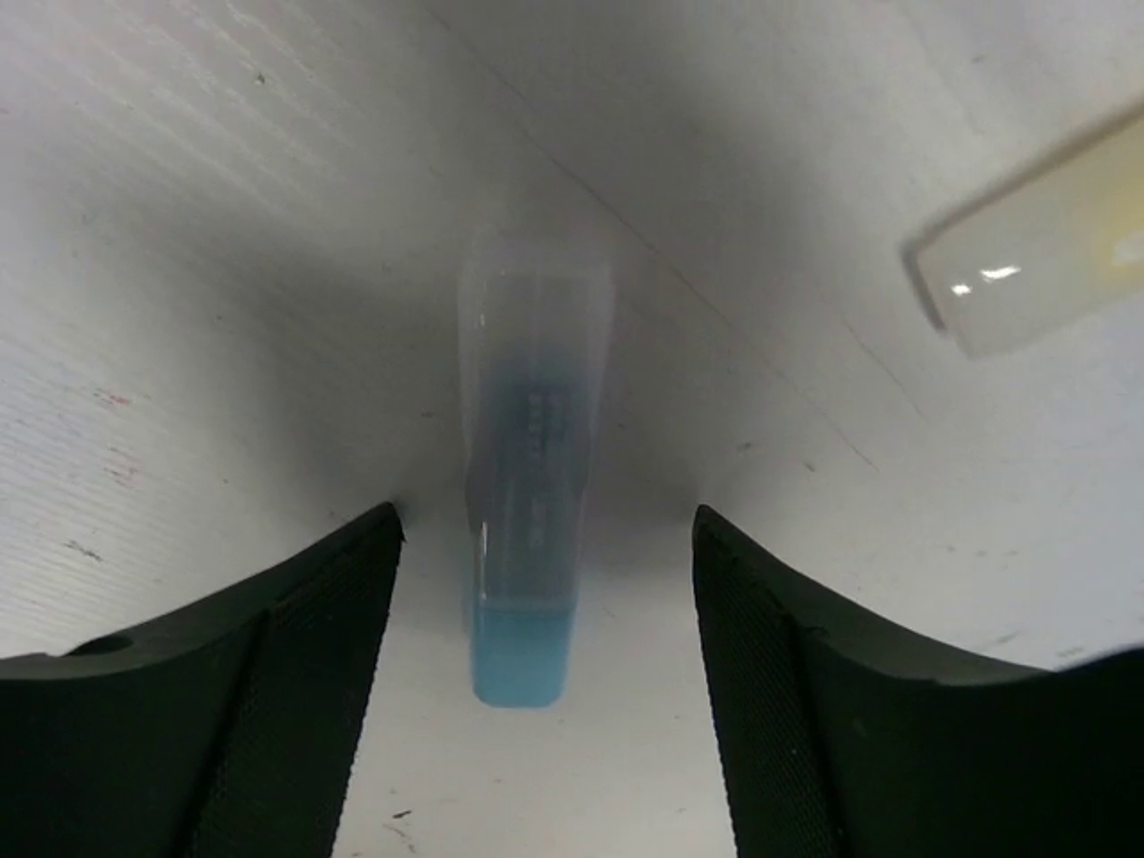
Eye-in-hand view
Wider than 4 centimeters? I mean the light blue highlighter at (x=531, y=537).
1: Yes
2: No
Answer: 2
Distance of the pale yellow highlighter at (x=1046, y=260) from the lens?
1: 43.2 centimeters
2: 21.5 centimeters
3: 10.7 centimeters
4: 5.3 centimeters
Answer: 3
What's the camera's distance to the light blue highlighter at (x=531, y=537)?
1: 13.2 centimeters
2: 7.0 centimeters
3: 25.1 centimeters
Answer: 1
